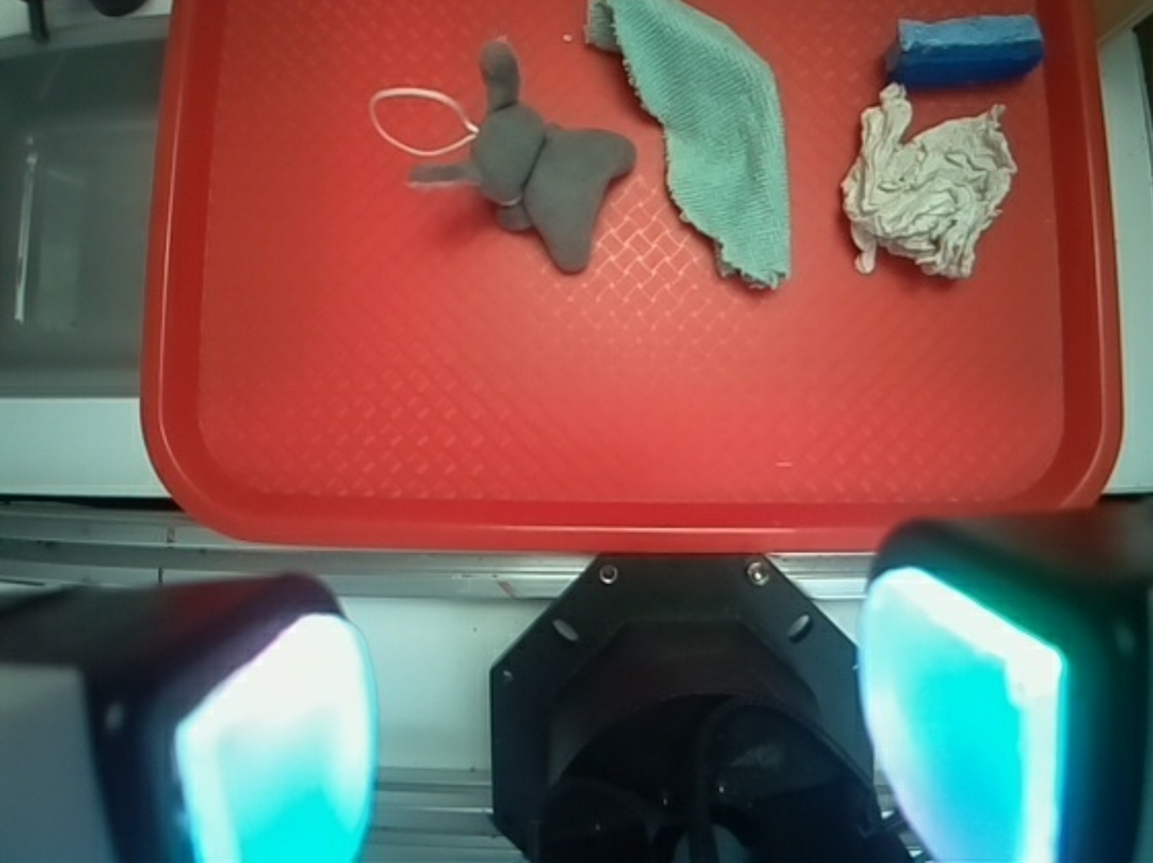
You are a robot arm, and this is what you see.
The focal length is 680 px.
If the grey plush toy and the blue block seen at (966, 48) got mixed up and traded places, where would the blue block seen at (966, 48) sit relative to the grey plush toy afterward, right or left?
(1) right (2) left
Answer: (2)
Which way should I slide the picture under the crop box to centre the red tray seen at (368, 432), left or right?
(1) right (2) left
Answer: (1)
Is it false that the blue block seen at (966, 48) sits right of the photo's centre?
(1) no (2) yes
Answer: (1)
